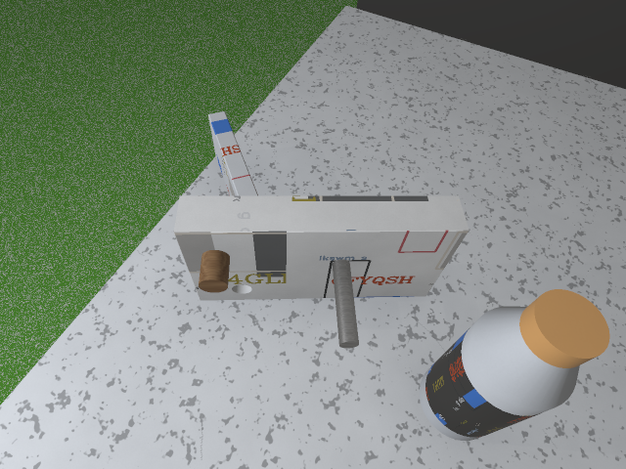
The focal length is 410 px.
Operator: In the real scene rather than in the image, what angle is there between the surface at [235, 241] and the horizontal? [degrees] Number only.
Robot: 90
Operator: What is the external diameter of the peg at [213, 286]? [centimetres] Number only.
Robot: 1.7
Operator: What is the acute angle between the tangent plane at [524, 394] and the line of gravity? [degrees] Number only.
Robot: 25
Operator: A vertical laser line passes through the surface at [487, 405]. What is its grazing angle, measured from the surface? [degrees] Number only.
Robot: 0
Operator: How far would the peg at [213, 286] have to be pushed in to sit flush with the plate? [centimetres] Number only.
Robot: 2.0
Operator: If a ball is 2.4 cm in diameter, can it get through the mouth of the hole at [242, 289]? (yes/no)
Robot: no
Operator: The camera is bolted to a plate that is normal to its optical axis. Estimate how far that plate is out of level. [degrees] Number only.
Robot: 34
